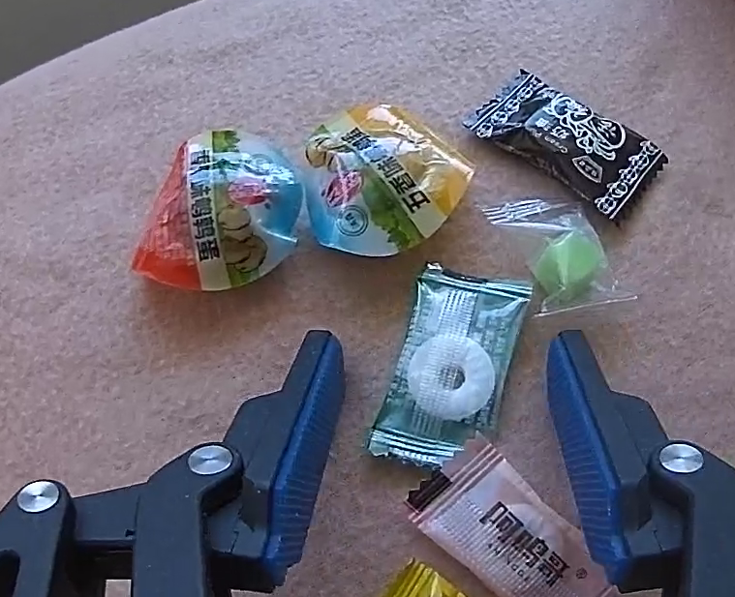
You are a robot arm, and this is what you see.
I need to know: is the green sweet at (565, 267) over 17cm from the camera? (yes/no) No.
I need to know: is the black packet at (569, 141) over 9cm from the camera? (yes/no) Yes.
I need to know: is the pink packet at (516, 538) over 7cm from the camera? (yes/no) Yes.
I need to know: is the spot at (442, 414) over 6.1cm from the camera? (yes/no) Yes.
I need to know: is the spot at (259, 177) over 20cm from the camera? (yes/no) No.
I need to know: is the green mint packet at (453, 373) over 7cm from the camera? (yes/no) Yes.
